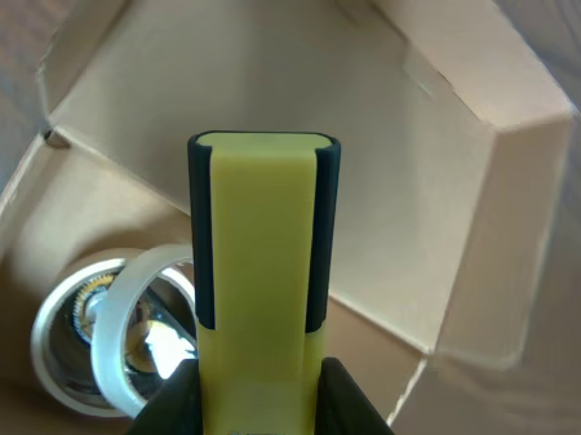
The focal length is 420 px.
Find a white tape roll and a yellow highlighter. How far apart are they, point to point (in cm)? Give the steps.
White tape roll: pixel (150, 266), depth ≈ 19.6 cm
Yellow highlighter: pixel (261, 173), depth ≈ 6.8 cm
Gap across the image ≈ 5.6 cm
Depth gap = 19.6 - 6.8 = 12.8 cm
Total distance = sqrt(gap across the image^2 + depth gap^2) = sqrt(5.6^2 + 12.8^2) = 14.0 cm
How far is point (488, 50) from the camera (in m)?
0.289
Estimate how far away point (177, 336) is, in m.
0.226
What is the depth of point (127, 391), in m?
0.197
